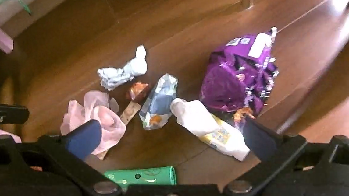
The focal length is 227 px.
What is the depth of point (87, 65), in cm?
59.4
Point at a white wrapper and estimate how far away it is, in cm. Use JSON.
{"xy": [209, 125], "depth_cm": 39.7}
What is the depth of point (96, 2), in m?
0.712
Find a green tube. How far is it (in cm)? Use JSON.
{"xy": [142, 175], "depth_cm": 38.3}
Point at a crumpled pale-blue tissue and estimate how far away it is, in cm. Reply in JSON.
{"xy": [122, 72], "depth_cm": 50.8}
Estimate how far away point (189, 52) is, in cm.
54.4
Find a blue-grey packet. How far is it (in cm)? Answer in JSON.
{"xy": [159, 102], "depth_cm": 46.1}
